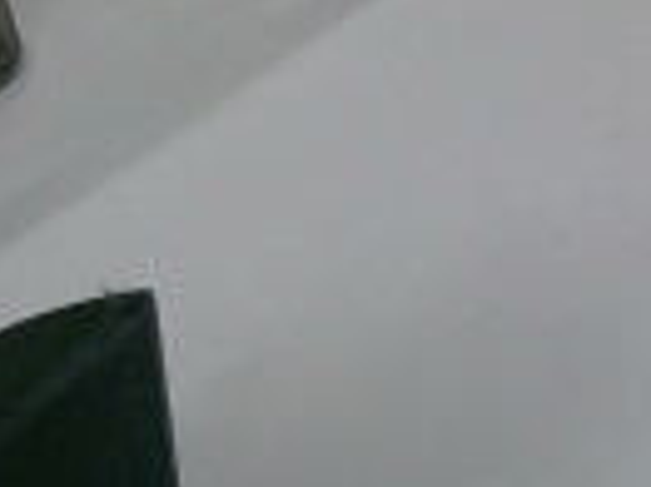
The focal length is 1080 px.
Input: Estimate depth: the surface at (484, 211). Report lengths in cm.
Output: 18.2 cm
Input: Distance from the surface at (315, 275) to the surface at (588, 285)? Report lengths in cm.
Output: 4.3 cm
Input: Guess how far the surface at (315, 275) is from the lens. Report lengths in cm.
Output: 17.6 cm
Input: What depth would a depth sensor at the camera report for the surface at (409, 72)? Report lengths in cm.
Output: 20.7 cm
